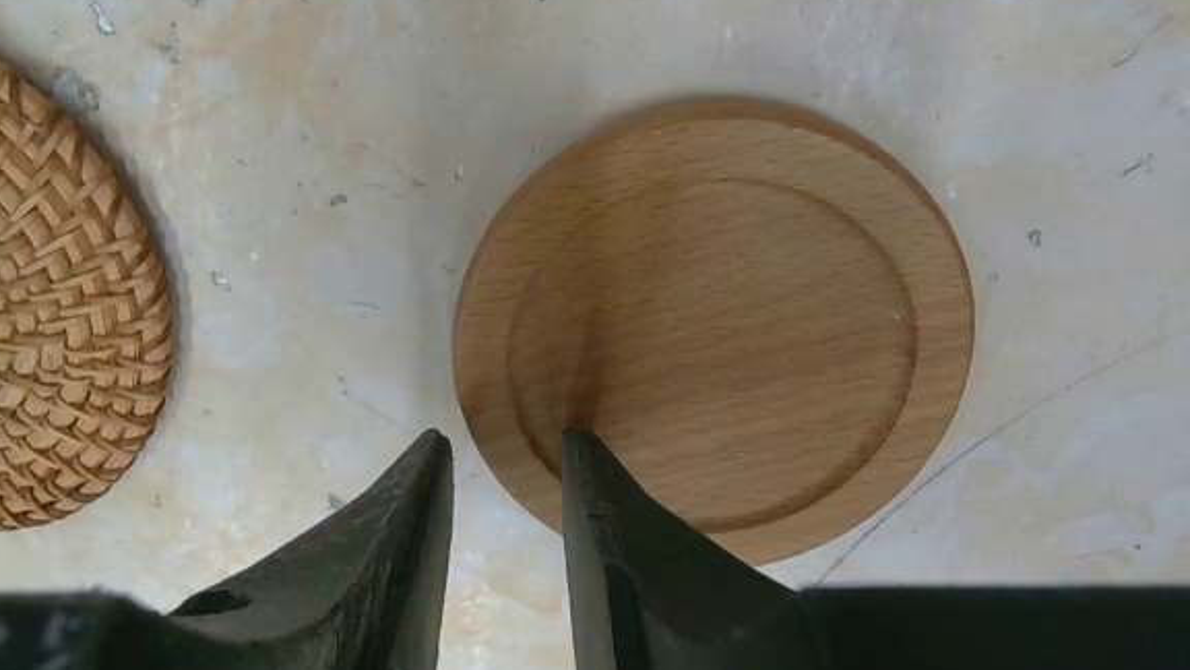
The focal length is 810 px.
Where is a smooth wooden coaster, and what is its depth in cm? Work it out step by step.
Location: (724, 288)
Edges: (466, 282), (965, 367)
Span in the image = sqrt((965 - 466)^2 + (367 - 282)^2) = 506 px
Actual span ≈ 8.5 cm
Distance = focal length * actual span / span in the image = 810 * 8.5 / 506 = 13.6 cm
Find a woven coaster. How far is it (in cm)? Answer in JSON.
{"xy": [17, 278], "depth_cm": 14.7}
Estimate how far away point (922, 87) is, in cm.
12.5
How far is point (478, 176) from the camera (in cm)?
13.7
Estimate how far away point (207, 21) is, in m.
0.130
